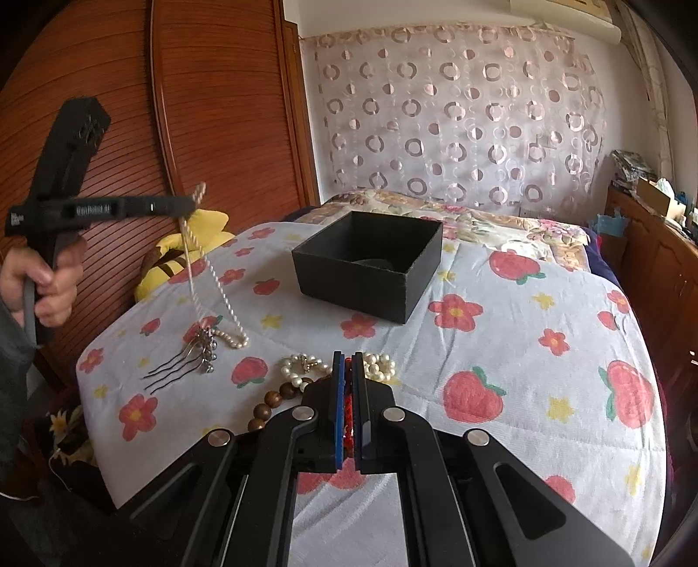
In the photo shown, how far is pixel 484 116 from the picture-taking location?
140.4 cm

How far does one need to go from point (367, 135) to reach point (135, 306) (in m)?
2.088

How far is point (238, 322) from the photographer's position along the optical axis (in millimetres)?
279

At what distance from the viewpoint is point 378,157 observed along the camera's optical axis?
197.0 cm

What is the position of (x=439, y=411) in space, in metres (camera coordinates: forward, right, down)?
(0.170, 0.065, 0.083)

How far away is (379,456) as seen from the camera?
67 millimetres

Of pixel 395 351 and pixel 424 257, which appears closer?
pixel 395 351

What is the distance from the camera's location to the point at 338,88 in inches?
67.92

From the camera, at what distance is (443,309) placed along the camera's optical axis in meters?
0.259

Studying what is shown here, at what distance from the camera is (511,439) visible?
13.8 cm

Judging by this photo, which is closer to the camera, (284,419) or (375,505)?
(284,419)

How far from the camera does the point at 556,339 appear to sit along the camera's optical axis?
0.651 ft

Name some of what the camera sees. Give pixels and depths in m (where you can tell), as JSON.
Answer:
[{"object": "silver hair comb", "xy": [196, 353], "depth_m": 0.242}, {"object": "white sheet", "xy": [502, 340], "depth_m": 0.213}, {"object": "wooden wardrobe", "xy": [131, 109]}, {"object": "pearl necklace", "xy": [218, 288]}, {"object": "red beaded strand", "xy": [348, 410]}, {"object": "open black box", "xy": [362, 284], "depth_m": 0.245}]

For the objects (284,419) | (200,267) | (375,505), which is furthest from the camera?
(200,267)

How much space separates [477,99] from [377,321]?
1.975 metres

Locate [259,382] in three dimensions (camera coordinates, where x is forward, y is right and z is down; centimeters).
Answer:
(21.0, -7.4, 7.4)

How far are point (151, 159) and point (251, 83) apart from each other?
0.577 meters

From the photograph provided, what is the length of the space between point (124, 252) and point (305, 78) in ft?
6.857
